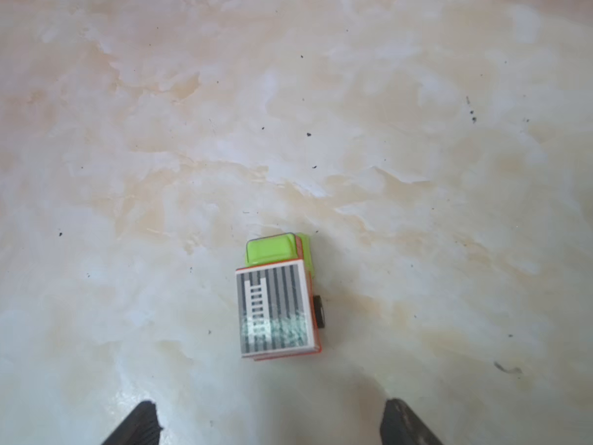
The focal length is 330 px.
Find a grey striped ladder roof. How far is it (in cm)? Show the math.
Pixel: (277, 301)
Opposite edges: (238, 300), (313, 292)
Size in the image = √((313 − 238)² + (300 − 292)²) = 75 px
Real size ≈ 2.7 cm
Depth = focal length × real size ÷ size in the image = 330 × 2.7 ÷ 75 = 11.9 cm
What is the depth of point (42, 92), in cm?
23.2
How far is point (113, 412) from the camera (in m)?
0.151
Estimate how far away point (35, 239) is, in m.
0.192
